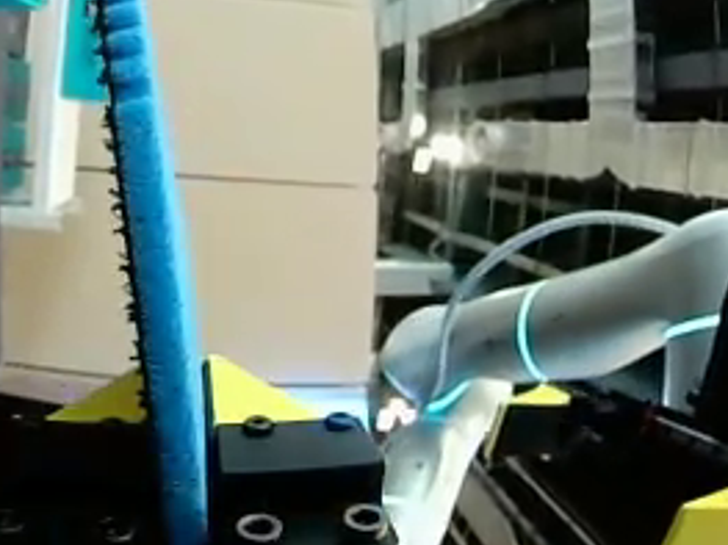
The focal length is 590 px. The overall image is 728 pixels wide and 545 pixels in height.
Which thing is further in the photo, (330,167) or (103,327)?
(330,167)

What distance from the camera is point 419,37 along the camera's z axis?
7.996 m

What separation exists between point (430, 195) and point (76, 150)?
6844 millimetres

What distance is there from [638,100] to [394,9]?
4.109 meters

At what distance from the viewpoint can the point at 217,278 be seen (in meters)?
2.239

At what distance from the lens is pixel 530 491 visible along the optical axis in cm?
622.2

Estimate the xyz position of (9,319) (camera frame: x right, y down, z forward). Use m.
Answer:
(-1.340, 0.240, 1.979)

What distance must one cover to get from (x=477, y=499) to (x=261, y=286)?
220.83 inches

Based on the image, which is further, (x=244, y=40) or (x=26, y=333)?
(x=244, y=40)

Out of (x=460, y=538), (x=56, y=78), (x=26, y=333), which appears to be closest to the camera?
(x=56, y=78)

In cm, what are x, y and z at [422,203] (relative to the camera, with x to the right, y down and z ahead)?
(85.7, -97.4, 853.8)

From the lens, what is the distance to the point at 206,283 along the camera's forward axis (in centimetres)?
222.7

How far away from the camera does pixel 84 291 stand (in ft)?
6.765

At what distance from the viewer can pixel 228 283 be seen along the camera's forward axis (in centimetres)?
225.4

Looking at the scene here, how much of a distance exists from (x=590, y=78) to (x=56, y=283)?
5.823 meters

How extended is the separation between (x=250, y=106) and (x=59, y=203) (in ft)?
2.971

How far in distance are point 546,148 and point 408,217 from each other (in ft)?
8.268

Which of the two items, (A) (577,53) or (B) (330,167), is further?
(A) (577,53)

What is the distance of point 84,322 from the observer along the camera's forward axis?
6.801ft

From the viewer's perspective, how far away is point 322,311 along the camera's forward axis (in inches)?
92.85

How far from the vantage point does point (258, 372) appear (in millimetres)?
2294

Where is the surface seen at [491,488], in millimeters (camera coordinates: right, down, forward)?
(1648, 2613, 6662)

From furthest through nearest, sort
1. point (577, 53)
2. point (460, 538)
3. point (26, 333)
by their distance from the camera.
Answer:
point (460, 538)
point (577, 53)
point (26, 333)
